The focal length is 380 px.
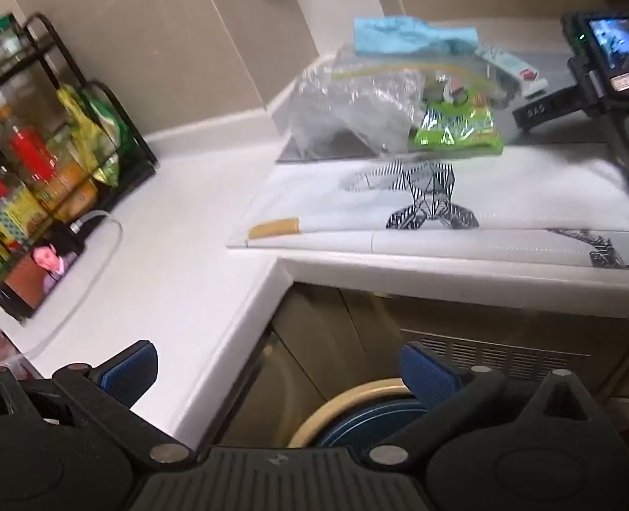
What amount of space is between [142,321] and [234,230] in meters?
0.155

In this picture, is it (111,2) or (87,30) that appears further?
(87,30)

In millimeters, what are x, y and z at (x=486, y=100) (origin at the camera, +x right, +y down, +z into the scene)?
(203, -177, 374)

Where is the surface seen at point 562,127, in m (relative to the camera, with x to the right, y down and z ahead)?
(0.284, -0.142, 0.337)

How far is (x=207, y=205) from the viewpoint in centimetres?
51.3

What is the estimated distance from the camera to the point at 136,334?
14.93 inches

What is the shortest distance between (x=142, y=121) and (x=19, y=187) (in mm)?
329

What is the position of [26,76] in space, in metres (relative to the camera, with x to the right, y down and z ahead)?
(-0.591, -0.381, 0.540)

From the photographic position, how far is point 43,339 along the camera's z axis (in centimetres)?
44.8

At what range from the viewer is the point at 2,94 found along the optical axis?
1.622 feet

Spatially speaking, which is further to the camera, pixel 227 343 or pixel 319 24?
pixel 319 24

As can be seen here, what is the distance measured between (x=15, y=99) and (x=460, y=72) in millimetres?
801

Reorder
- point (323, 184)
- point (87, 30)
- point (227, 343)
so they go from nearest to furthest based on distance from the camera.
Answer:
point (227, 343), point (323, 184), point (87, 30)

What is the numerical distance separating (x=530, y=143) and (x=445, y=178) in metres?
0.115

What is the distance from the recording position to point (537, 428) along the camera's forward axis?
0.202 feet

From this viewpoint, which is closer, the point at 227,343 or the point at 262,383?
the point at 227,343

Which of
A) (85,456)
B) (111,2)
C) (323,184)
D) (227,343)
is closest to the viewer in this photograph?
(85,456)

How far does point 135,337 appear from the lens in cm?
37.9

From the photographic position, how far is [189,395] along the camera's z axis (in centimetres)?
30.7

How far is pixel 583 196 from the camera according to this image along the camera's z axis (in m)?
0.270

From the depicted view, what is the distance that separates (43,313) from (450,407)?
0.637 m

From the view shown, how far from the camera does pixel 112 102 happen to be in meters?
0.621
